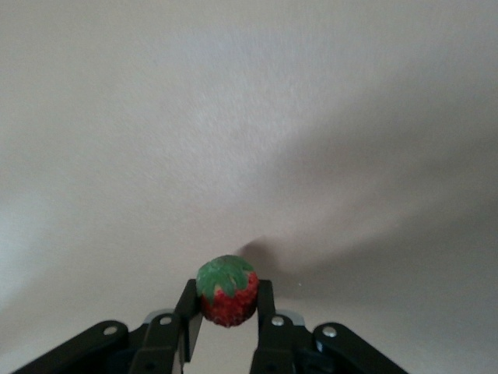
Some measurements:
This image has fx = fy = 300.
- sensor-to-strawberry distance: 13.7 cm.
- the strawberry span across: 2.7 cm.
